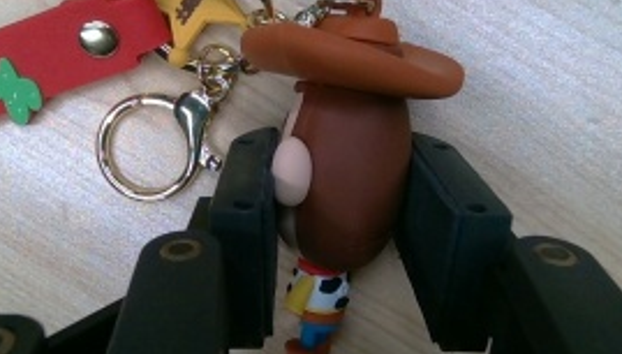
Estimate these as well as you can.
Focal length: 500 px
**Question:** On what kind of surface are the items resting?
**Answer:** A pale, wood-grained surface

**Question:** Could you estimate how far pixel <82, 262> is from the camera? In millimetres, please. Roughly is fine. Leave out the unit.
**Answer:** 112

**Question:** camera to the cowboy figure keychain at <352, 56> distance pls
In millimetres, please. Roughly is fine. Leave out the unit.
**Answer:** 73

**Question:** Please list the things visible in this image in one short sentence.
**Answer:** The image shows a cowboy figure keychain with a metal clasp, a red strap, a yellow star charm, and black gripper jaws on a pale surface.

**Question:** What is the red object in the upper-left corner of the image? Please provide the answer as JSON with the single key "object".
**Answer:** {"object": "red strap with a metal snap"}

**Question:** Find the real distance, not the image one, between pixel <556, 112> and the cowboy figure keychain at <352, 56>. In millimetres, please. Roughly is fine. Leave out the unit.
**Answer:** 61

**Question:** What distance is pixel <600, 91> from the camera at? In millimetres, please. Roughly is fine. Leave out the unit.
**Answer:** 111

